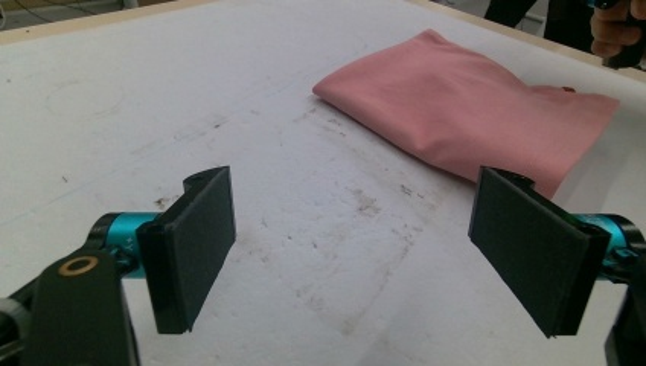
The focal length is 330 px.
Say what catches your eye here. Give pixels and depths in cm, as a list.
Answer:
- cloth (463, 107): 24.8 cm

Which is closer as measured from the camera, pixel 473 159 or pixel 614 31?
pixel 473 159

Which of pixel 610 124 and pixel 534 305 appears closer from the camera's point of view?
pixel 534 305

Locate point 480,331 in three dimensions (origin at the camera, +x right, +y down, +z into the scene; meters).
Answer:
(0.073, 0.069, 0.152)

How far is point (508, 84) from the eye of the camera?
28.2cm

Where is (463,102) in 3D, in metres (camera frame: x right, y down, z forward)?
(0.107, -0.061, 0.252)

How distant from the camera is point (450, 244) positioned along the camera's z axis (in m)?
0.186

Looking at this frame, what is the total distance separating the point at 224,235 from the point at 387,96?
0.204 metres

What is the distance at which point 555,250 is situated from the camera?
72 mm

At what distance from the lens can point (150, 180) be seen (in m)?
0.193

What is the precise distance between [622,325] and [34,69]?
36.6cm

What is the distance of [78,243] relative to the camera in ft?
0.520

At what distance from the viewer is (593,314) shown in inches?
6.53

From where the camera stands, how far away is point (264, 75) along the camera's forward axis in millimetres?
297

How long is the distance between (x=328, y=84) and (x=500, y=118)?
0.433 feet

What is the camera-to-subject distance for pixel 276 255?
0.550 ft

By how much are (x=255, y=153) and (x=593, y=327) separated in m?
0.208

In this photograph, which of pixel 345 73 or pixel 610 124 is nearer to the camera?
pixel 345 73
